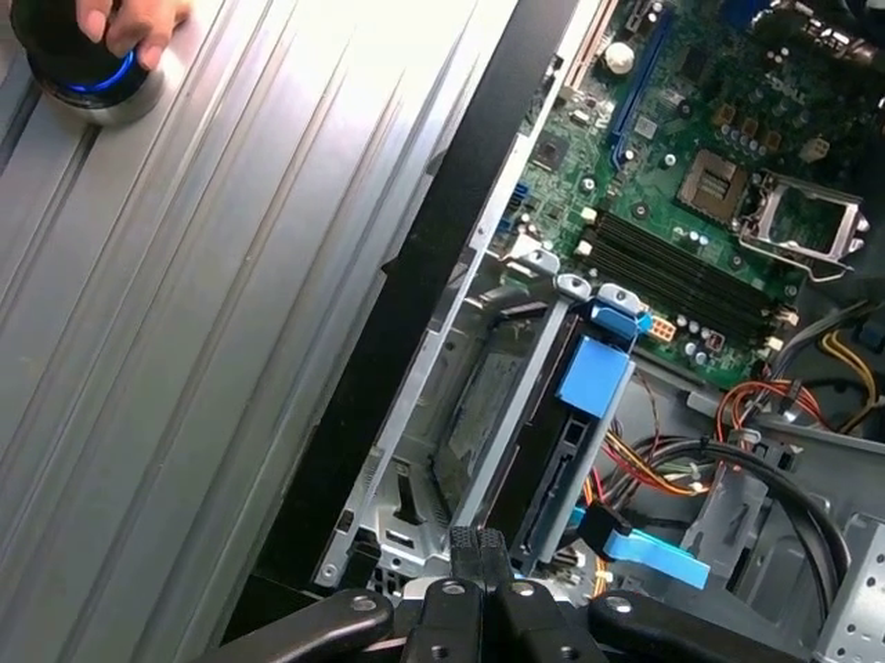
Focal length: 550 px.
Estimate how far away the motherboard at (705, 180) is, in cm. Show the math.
True size: about 20.1 cm
Opposite edges: (643, 298), (782, 38)
Size in the image = sqrt((782 - 643)^2 + (298 - 38)^2) = 295 px
Distance from the camera = focal length * true size / size in the image = 550 * 20.1 / 295 = 37.5 cm
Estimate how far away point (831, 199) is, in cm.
35.0
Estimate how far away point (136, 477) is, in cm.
33.8
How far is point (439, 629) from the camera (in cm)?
9.3
